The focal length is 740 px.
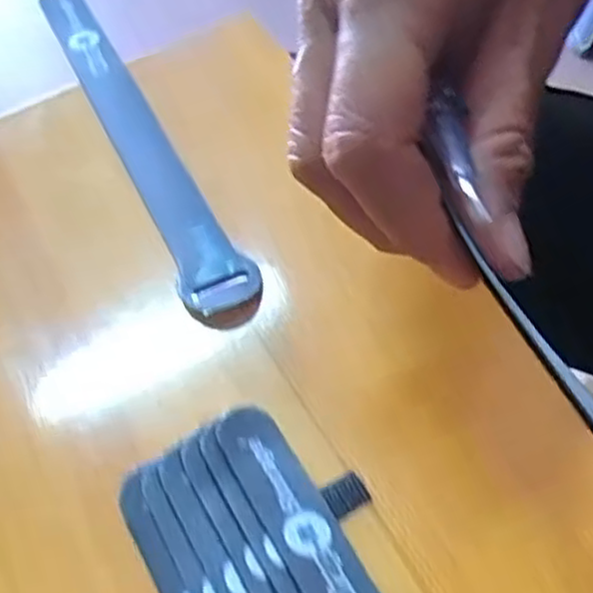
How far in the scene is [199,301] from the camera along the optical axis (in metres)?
0.25

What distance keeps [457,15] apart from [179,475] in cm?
14.0

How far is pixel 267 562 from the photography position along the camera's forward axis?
19.4 centimetres

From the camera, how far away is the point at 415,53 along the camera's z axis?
163mm

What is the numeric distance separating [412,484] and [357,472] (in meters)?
0.02

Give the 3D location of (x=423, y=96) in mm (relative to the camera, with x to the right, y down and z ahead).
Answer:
(28, -44, 165)

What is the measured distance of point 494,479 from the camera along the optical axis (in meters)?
0.21

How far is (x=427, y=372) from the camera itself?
231mm

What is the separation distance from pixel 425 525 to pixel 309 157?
0.342 ft

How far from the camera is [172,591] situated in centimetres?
19.6

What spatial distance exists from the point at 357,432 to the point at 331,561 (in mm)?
40

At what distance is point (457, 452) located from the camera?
0.698ft

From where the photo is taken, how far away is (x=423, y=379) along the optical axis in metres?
0.23

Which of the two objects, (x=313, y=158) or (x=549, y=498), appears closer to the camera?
(x=313, y=158)

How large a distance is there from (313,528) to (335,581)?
0.051 ft

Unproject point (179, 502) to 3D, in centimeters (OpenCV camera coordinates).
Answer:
(-3.3, 5.8, 20.7)

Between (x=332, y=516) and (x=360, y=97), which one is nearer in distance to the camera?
(x=360, y=97)

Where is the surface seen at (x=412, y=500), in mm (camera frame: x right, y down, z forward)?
(33, 58, 206)

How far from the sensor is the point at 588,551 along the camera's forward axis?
193 millimetres

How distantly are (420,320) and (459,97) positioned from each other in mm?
89
